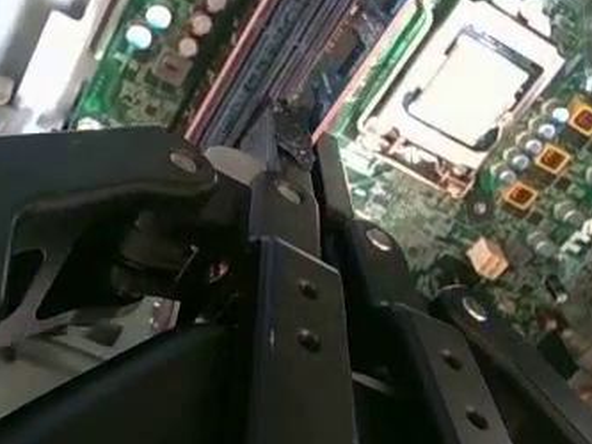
In camera coordinates, pixel x=232, y=36 has a depth of 226 mm.
Measured from the camera, pixel x=192, y=242 is 112 mm away.
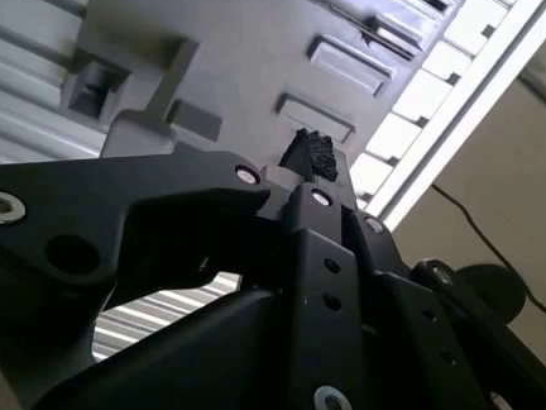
In camera coordinates, pixel x=382, y=56 has a depth of 337 mm.
Measured from the camera, pixel x=522, y=334 is 1756 mm away.
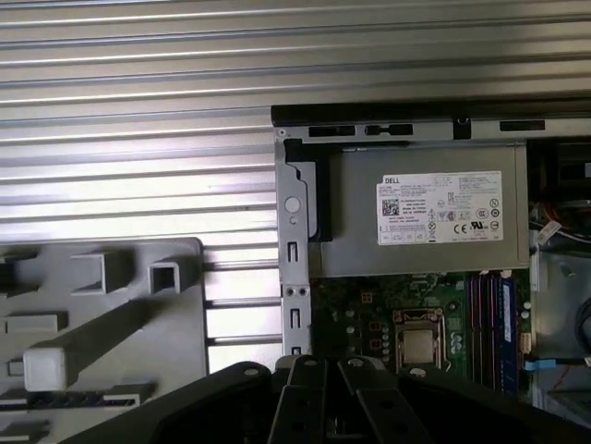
In camera coordinates, pixel x=18, y=103 has a depth of 376 mm.
Measured from the camera, pixel x=536, y=80 is 372 mm away.
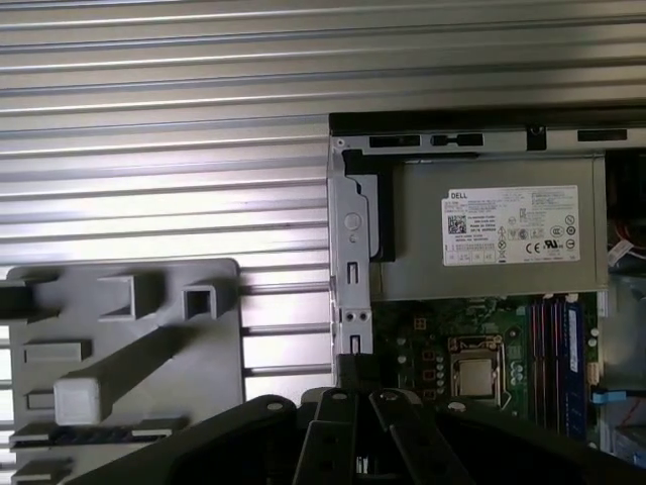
In camera coordinates, pixel x=233, y=124 has a depth of 375 mm.
Measured from the camera, pixel x=309, y=455 is 82 mm away.
